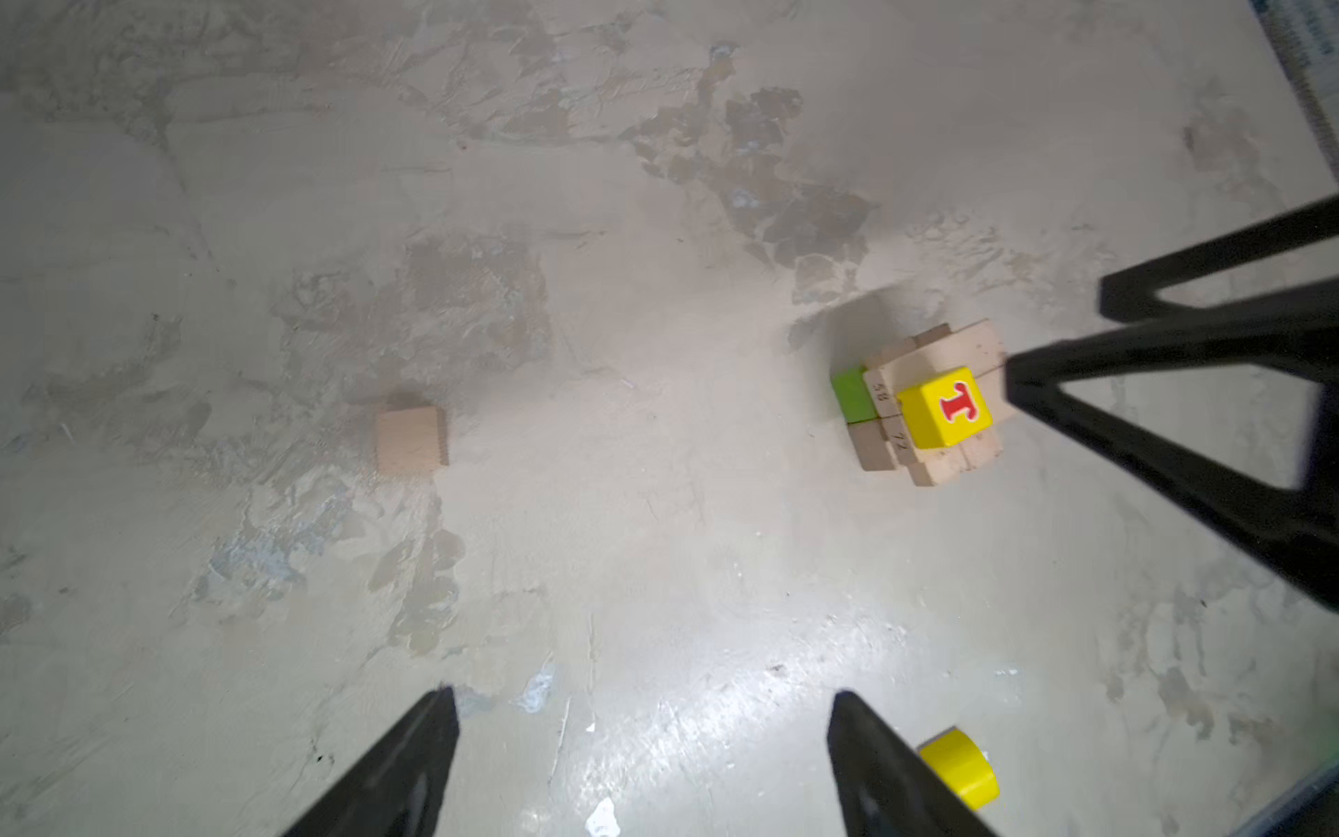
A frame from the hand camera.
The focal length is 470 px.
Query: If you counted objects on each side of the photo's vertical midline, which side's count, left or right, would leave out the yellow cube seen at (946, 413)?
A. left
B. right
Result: A
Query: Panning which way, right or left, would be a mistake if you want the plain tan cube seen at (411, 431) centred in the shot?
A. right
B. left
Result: A
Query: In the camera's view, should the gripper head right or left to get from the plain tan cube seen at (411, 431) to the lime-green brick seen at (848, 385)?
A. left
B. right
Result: B
